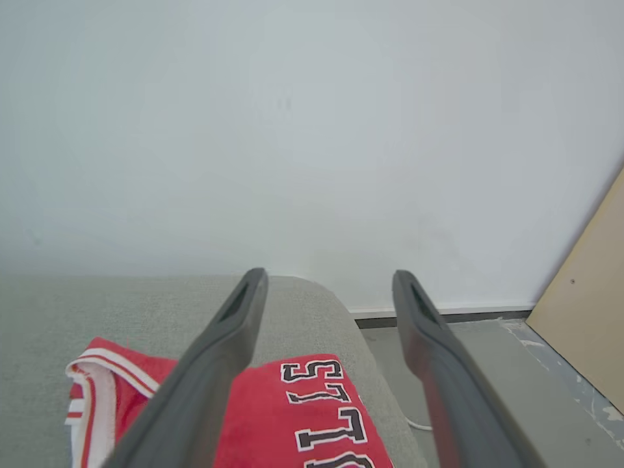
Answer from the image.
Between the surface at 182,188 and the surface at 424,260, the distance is 57.6 centimetres.
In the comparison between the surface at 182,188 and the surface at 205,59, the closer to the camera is the surface at 205,59.
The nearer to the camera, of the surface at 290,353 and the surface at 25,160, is the surface at 290,353.
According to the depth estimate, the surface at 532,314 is 97.3 centimetres from the camera.
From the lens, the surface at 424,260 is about 79.9 centimetres away.
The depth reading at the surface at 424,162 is 65.8 centimetres.
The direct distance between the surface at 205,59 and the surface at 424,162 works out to 44.6 centimetres.
